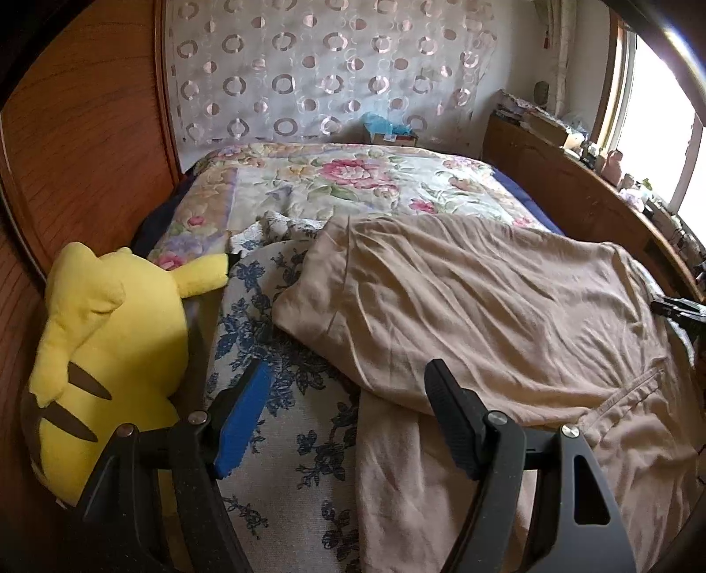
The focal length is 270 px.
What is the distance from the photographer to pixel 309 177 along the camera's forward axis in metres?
0.877

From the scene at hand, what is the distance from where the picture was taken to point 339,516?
8.8cm

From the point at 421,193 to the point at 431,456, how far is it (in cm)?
89.5

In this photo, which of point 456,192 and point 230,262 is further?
point 456,192

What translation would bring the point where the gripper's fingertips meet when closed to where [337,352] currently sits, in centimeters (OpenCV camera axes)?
(-0.4, -0.7, 0.5)

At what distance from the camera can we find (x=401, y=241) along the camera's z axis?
0.189 meters

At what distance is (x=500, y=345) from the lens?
145 millimetres

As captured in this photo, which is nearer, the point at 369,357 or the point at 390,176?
the point at 369,357

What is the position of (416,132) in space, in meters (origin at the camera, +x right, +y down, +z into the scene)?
(0.502, -1.169, 1.647)

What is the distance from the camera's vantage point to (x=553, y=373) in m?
0.132

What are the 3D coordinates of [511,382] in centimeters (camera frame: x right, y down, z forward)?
(9.3, 4.8, 12.8)

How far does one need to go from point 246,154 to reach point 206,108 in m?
0.896

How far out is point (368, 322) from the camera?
142 mm

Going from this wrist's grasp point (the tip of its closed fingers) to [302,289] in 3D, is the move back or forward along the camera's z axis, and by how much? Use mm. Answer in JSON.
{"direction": "forward", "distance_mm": 31}

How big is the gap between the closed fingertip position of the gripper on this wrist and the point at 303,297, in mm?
50

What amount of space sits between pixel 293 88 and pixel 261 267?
1.751 meters

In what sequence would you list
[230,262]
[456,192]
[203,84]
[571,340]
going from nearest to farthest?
[571,340] → [230,262] → [456,192] → [203,84]

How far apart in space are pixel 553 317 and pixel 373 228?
157 mm

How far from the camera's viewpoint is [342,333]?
0.141 meters

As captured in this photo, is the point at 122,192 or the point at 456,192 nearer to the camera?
the point at 122,192

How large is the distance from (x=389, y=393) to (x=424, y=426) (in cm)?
2.4

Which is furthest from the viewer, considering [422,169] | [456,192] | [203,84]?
[203,84]

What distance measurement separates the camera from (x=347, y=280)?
0.537ft

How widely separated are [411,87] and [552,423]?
199.5cm

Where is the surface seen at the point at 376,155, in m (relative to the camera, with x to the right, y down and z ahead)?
(0.134, -0.618, 1.075)

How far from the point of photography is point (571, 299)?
18.5 cm

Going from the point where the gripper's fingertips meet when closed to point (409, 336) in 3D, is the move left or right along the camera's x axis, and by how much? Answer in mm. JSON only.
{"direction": "right", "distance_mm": 34}
